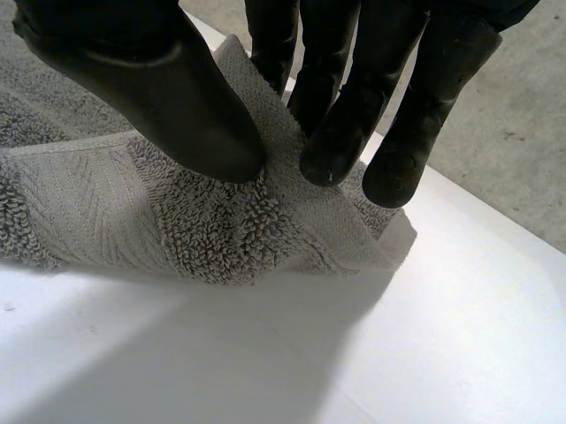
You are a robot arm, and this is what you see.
The point at column 448, row 162 is how far from the point at column 500, row 49 in millimetres?
Answer: My estimate is 182 millimetres.
Estimate the distance between the camera and the point at column 500, row 49. Measure in millimetres.
Answer: The point at column 500, row 49 sits about 516 millimetres away.
Estimate the distance that separates the point at column 540, row 196 and the point at column 531, row 126. Measure in millimetres.
Answer: Best guess: 110 millimetres.
Does the gap between the lens and the point at column 531, row 126 exceed 980 millimetres?
Answer: No
Estimate the distance between the camera and the point at column 448, row 162. Measure in millimetres.
Answer: Looks like 589 millimetres.
The point at column 555, row 124 — depth in millimetres?
Answer: 507 millimetres from the camera.
Say the depth of the point at column 511, row 105. Measure in millimetres.
Answer: I'd estimate 527 millimetres.
